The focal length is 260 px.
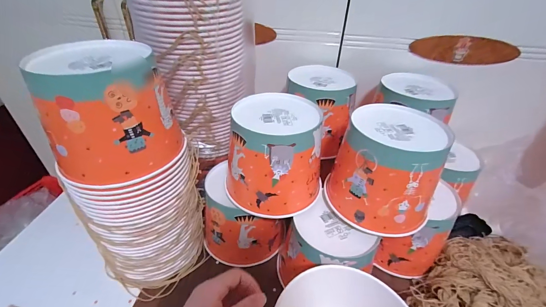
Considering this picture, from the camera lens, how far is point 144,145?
32.1 cm

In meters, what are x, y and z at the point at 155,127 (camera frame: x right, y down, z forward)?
(-0.147, -0.033, 0.329)

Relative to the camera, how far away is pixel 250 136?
1.100ft

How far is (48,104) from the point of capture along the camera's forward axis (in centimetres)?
27.0

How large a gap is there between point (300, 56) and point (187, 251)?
0.448 m

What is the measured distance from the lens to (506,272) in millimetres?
427

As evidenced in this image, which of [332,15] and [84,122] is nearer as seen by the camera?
[84,122]

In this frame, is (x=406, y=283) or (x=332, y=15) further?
(x=332, y=15)

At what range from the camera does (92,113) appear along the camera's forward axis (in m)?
0.280

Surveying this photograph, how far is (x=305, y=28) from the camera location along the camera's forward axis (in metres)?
0.538

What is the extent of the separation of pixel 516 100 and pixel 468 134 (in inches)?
4.30

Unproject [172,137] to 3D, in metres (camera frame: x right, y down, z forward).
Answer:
(-0.138, -0.022, 0.359)

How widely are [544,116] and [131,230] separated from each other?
2.629ft

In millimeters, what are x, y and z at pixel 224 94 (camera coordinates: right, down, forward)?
(-84, -103, 456)

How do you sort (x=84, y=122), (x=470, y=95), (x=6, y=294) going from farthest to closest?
(x=470, y=95) → (x=6, y=294) → (x=84, y=122)

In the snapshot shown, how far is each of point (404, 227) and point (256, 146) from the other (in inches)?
9.38

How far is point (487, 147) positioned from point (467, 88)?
14.4 centimetres

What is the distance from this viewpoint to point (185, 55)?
398 mm

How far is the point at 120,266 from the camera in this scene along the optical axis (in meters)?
0.424

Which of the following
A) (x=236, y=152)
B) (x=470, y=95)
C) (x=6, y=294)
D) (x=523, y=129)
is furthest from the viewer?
(x=470, y=95)

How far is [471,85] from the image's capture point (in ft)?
1.984

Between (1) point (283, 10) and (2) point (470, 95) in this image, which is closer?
(1) point (283, 10)
